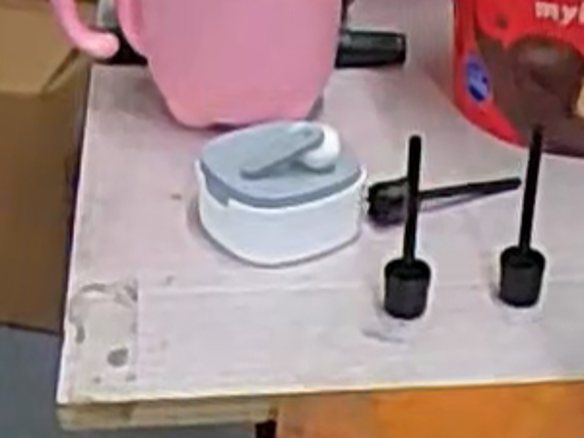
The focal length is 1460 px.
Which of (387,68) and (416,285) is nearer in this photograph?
(416,285)

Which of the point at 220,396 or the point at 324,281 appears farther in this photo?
the point at 324,281

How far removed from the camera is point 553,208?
1.728 ft

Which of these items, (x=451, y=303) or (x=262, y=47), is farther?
(x=262, y=47)

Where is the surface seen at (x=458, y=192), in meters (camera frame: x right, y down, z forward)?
(0.062, -0.010, 0.543)

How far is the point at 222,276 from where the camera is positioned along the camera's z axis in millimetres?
499

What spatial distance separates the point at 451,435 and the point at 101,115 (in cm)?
23.2

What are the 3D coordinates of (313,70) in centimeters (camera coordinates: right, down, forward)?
(0.9, -5.9, 57.7)

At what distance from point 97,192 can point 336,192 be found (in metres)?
0.101

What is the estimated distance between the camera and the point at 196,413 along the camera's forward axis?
0.451m

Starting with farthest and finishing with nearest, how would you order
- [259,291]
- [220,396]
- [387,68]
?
[387,68] → [259,291] → [220,396]

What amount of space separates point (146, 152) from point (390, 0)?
19.3 centimetres

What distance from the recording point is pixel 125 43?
0.606 meters

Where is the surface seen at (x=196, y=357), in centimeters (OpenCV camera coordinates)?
(-2.9, 4.3, 46.5)

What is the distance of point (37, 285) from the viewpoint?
1.698 meters

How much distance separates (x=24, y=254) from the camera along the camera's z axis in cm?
166.9

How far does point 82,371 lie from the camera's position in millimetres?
453

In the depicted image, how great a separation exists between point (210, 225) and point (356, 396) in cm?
10.0

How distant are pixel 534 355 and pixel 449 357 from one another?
0.027 meters

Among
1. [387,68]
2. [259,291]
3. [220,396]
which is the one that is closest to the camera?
[220,396]

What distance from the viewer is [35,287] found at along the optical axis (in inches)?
66.76

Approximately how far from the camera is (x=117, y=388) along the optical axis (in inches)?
17.74

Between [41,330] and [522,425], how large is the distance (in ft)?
4.390
